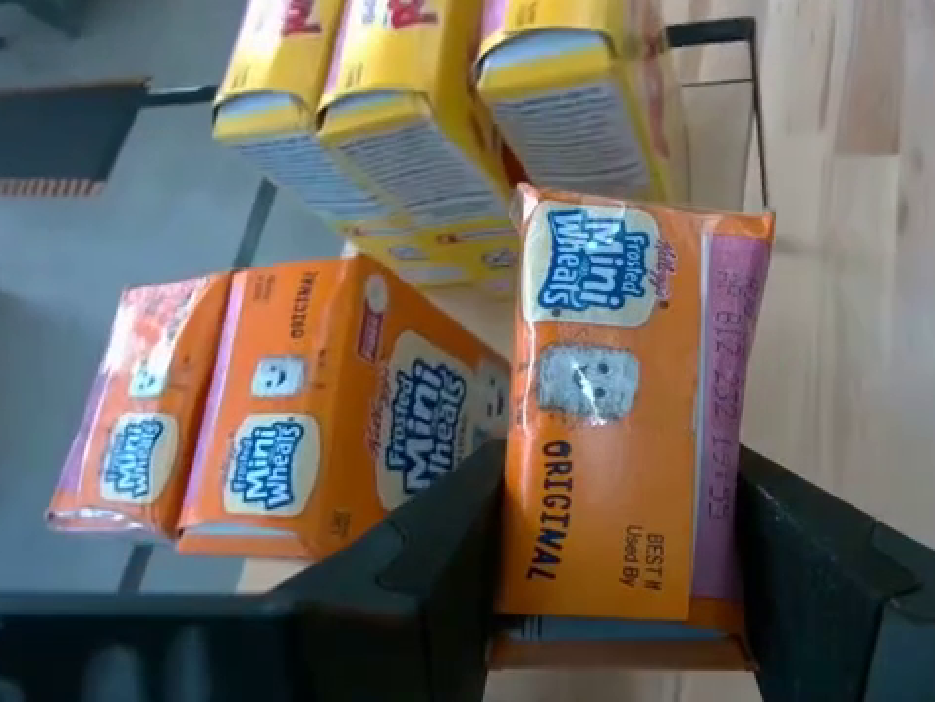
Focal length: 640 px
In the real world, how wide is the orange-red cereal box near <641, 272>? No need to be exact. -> Probably around 32 millimeters.
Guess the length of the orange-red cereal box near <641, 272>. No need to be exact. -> About 60 millimeters, I think.
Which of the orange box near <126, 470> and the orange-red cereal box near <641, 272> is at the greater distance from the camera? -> Looks like the orange box.
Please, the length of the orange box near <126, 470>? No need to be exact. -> That's around 66 millimeters.
